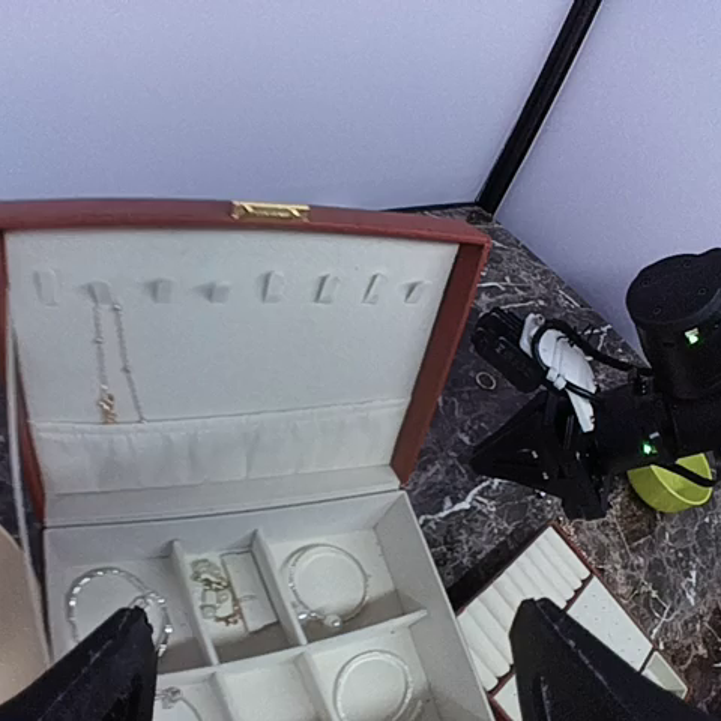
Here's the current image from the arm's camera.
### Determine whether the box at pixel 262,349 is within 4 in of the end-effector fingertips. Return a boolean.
false

